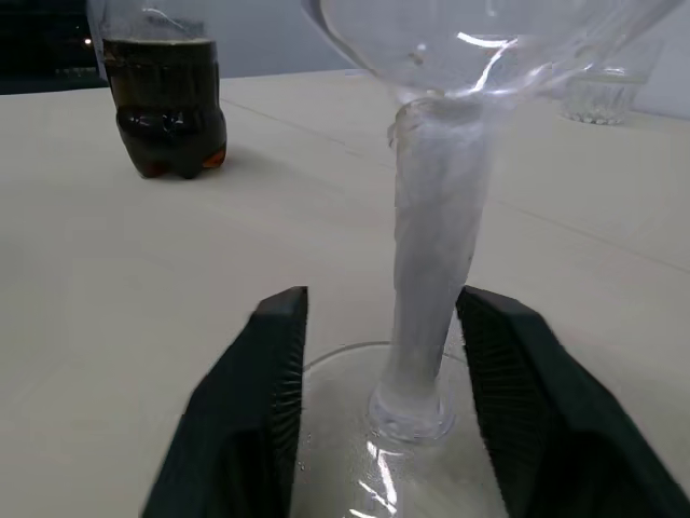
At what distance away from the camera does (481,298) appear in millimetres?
87

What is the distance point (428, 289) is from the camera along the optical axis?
0.281 ft

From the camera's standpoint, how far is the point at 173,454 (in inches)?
2.40

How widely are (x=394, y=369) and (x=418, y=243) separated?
0.042 meters

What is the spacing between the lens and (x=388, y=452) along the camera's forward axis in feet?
0.345

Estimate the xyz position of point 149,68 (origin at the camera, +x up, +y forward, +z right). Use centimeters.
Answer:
(10.5, 23.7, -10.7)

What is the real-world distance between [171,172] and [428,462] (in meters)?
0.241

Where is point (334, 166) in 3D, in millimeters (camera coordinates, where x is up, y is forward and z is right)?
(65, 307, -5)

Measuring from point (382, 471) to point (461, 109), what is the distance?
0.082m

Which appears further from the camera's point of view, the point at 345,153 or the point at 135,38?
the point at 345,153

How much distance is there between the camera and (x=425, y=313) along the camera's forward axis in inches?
3.57

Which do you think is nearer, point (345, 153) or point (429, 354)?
point (429, 354)

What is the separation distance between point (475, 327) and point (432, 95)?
0.047m

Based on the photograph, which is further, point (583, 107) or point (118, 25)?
point (583, 107)

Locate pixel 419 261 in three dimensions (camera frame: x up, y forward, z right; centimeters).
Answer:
(-0.1, 8.2, 1.5)

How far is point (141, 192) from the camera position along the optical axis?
0.256m

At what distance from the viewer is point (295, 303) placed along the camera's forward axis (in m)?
0.088

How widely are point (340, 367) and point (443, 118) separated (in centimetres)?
8.1

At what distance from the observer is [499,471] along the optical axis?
81 millimetres

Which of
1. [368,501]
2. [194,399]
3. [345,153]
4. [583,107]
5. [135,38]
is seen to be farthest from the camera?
[583,107]

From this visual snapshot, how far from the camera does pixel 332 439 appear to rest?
0.108 metres

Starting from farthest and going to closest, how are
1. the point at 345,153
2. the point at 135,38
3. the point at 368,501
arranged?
the point at 345,153 → the point at 135,38 → the point at 368,501

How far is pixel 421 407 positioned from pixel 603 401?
53mm
